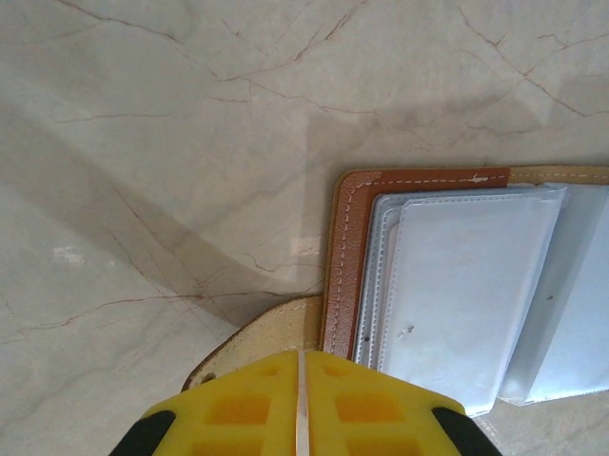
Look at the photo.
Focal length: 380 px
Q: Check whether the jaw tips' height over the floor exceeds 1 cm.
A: Yes
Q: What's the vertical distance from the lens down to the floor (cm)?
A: The camera is at 9.5 cm.
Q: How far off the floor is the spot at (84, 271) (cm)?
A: It's 0.0 cm up.
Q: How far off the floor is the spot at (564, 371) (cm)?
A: It's 1.5 cm up.
